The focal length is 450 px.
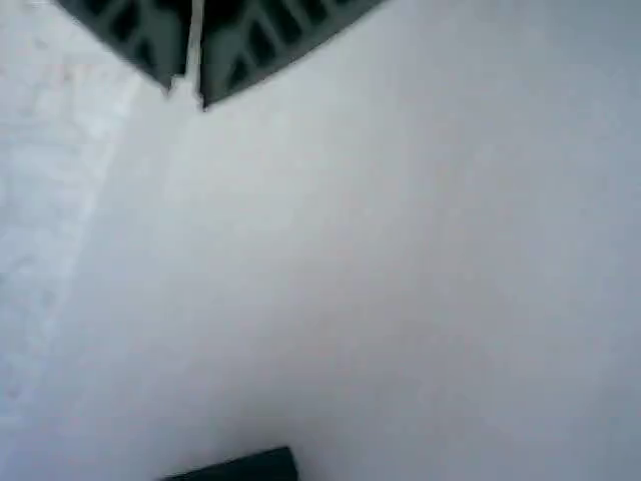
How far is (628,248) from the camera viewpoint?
10.31 inches

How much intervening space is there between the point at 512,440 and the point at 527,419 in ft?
0.05

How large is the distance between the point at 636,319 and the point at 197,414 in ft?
0.83

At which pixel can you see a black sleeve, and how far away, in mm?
[235,466], 241 mm

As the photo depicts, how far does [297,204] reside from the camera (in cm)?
25.8

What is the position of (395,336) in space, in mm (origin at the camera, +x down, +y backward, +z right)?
(58, -255, 45)

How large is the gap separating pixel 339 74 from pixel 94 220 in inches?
6.36

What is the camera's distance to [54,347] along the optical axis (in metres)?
0.25

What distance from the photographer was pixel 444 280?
0.26 metres

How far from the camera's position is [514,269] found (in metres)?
0.26

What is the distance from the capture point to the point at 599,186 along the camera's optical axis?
264 millimetres

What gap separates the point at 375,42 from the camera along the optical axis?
0.27m

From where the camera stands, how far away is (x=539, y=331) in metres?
0.26

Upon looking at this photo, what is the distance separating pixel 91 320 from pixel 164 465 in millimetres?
88

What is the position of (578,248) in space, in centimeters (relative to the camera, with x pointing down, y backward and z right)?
(0.8, -26.1, 15.1)
